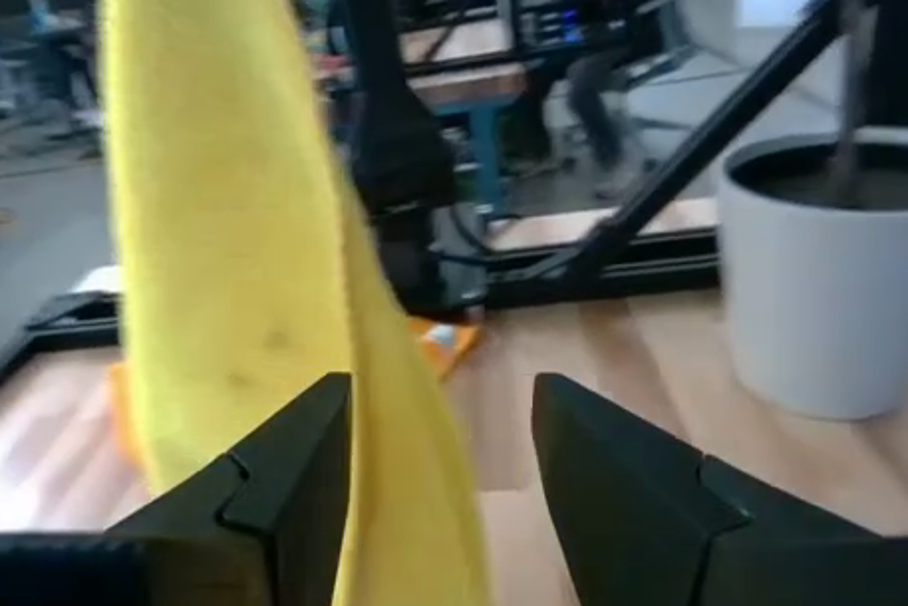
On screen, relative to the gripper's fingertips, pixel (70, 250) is higher.
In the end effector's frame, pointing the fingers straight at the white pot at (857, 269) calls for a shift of 22cm to the right and 4cm down.
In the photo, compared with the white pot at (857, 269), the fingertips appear lower.
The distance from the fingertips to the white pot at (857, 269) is 31cm.
